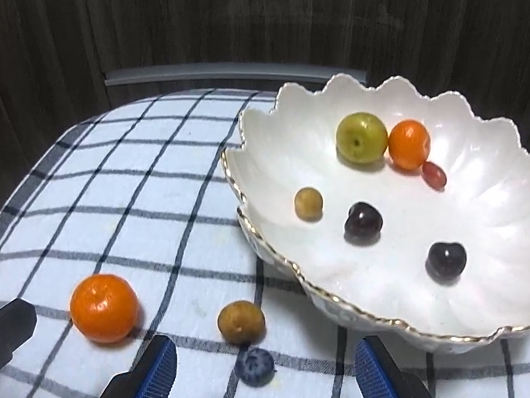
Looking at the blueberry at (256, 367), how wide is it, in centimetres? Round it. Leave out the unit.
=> 2
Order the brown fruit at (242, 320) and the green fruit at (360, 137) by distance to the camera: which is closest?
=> brown fruit
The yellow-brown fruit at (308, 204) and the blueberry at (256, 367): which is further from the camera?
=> yellow-brown fruit
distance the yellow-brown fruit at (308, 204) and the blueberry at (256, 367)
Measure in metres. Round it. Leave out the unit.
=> 0.12
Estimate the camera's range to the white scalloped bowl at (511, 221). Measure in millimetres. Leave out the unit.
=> 241
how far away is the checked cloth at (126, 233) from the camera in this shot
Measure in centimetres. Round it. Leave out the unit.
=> 26
